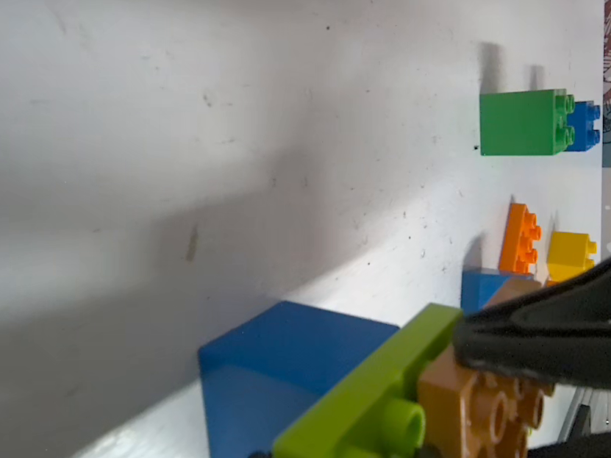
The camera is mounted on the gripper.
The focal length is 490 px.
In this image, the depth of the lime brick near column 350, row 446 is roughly 0.087 metres.
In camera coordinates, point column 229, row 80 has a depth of 0.119 metres.
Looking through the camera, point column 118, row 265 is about 0.103 metres away.
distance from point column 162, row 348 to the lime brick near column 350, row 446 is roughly 0.049 metres
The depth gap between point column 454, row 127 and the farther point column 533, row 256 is 0.080 metres.
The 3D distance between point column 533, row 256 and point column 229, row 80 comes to 0.261 metres.
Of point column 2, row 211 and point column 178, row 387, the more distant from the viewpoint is point column 178, row 387.
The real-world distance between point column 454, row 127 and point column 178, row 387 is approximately 0.174 metres.
